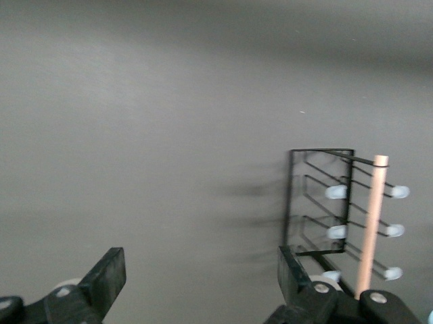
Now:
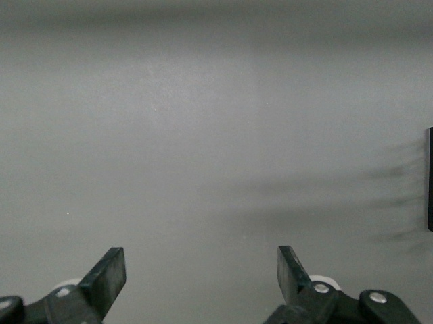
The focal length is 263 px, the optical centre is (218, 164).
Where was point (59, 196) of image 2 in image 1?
out of view
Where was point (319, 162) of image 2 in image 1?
[174, 172]
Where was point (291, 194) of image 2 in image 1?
[142, 203]
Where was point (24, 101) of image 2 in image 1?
out of view
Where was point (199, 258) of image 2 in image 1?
[33, 265]
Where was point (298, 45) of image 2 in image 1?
[159, 42]
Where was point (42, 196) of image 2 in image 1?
out of view
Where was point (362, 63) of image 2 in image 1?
[226, 72]
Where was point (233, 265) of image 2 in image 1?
[72, 275]
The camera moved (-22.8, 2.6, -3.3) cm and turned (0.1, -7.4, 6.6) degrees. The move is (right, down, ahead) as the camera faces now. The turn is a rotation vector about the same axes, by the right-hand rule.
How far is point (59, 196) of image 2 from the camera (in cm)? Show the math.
In image 1: out of view, so can't triangulate
Estimated depth ≈ 56.9 cm
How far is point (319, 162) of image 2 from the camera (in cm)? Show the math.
In image 1: (174, 172)
Lens distortion: small
With the camera's turn undone = (174, 172) rotated by (-0.1, 7.4, -6.6) degrees = (210, 175)
Parallax in x = 210 − 319 = -109 px
Pixels from centre = 210 − 218 = -8 px
Depth = (focal length × move right − pixels from centre × move ahead) / parallax = (263 × (-22.8) − (-8) × (-3.3)) / (-109) = (-5996.4 − 26.4) / (-109) = -6022.8 / (-109) = 55.3 cm
